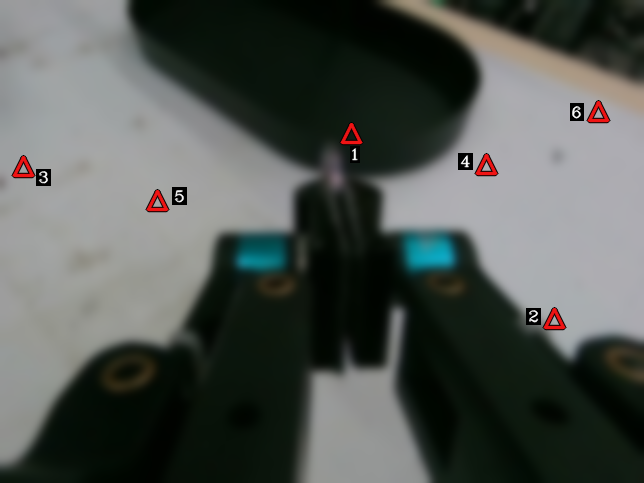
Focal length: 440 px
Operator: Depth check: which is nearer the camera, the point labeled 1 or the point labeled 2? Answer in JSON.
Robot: {"estimate": "point labeled 2"}
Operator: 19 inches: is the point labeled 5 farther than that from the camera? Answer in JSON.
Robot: {"estimate": false}
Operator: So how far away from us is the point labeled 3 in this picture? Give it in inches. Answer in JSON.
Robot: {"estimate_in": 10.6}
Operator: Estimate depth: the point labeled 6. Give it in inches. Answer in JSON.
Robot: {"estimate_in": 12.2}
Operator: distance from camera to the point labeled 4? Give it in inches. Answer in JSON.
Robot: {"estimate_in": 10.9}
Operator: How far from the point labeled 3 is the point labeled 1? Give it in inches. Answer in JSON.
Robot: {"estimate_in": 8.4}
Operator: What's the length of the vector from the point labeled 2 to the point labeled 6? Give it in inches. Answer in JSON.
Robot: {"estimate_in": 7.0}
